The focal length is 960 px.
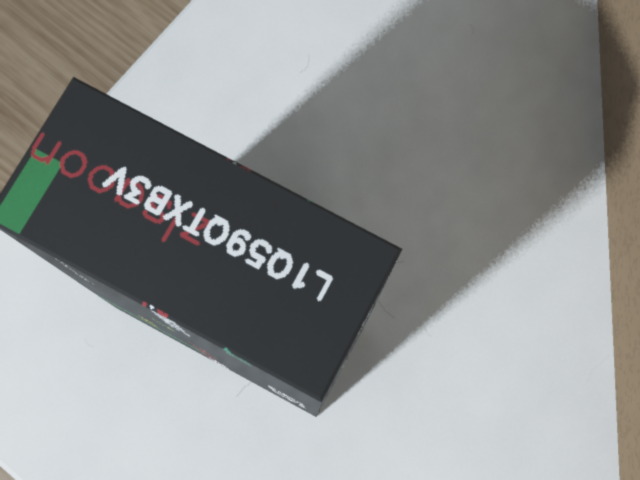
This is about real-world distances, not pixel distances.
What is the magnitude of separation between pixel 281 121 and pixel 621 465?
182mm

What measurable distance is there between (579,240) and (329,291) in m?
0.186

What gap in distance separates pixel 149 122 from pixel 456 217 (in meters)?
0.178

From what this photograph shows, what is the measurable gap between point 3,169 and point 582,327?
1.028 meters

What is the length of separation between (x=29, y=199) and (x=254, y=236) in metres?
0.051

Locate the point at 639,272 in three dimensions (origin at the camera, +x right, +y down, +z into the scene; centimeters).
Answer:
(11.1, 1.1, 33.3)

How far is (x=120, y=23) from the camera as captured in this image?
1288 mm

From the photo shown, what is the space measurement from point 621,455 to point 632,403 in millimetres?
23

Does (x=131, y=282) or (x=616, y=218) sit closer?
(x=131, y=282)

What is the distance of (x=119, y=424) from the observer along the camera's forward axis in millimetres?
352

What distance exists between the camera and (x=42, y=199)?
0.703 ft

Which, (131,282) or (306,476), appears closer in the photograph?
(131,282)

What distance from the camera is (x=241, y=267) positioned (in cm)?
21.2

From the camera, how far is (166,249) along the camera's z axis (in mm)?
212

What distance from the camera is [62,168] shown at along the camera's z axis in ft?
0.708

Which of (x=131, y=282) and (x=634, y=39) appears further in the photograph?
(x=634, y=39)

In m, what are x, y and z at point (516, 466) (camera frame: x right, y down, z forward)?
(0.072, 0.083, 0.351)

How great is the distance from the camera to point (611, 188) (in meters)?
0.366

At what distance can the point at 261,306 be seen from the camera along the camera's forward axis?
0.210 meters

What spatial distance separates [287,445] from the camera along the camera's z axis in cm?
35.1

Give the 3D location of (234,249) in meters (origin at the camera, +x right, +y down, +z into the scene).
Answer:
(-0.019, 0.002, 0.212)
